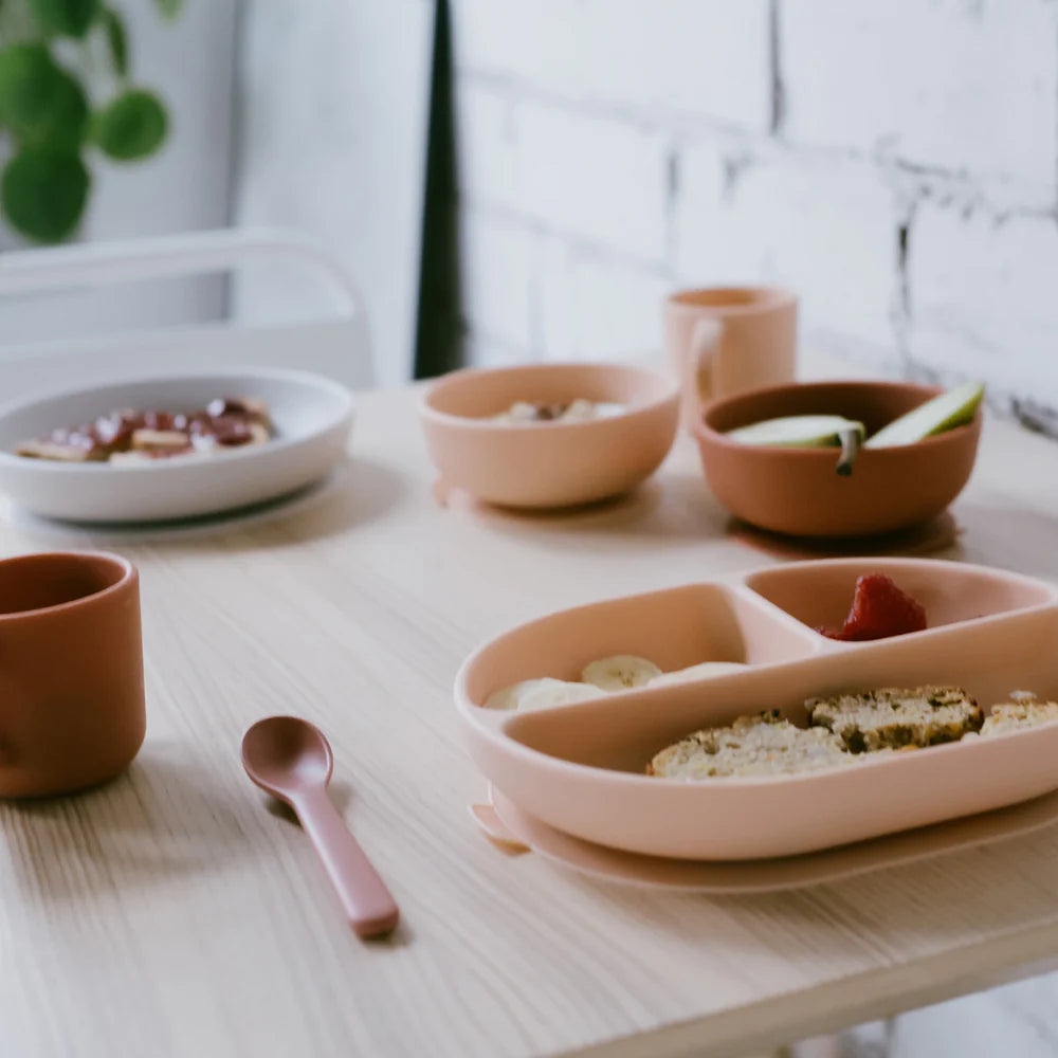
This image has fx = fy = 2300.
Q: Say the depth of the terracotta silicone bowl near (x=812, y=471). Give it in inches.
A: About 39.3 inches from the camera.
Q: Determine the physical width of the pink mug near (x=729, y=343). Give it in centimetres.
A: Somewhere near 7.0 centimetres.
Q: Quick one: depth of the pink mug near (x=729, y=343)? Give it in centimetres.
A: About 116.6 centimetres from the camera.
